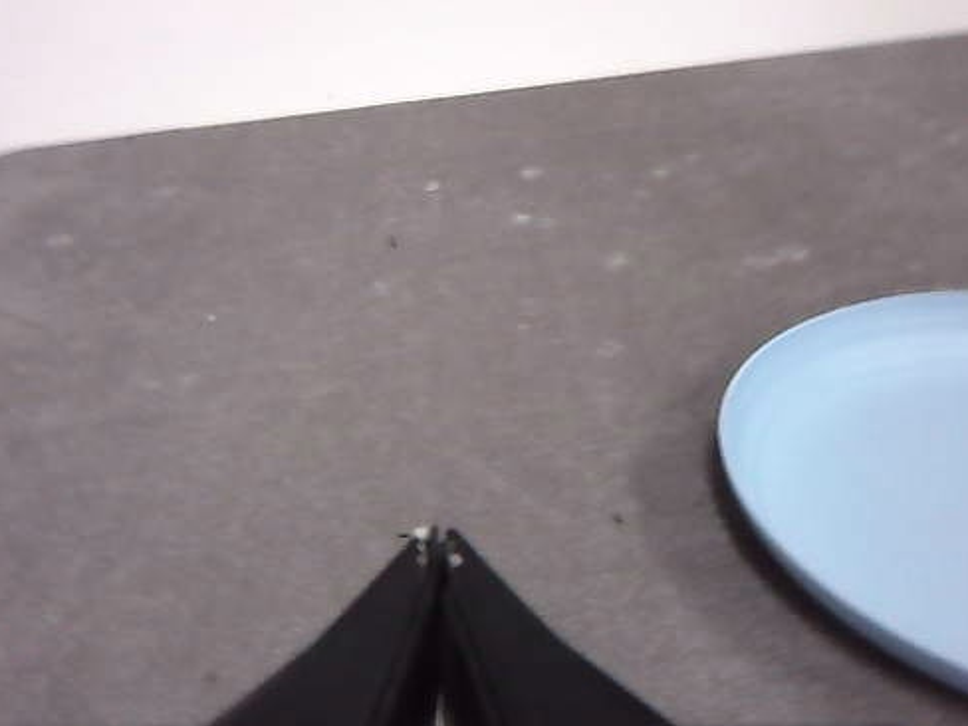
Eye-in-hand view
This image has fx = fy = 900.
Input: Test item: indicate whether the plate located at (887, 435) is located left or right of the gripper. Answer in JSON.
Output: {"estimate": "right"}
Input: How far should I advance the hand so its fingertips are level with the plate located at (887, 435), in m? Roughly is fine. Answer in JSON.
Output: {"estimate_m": 0.18}
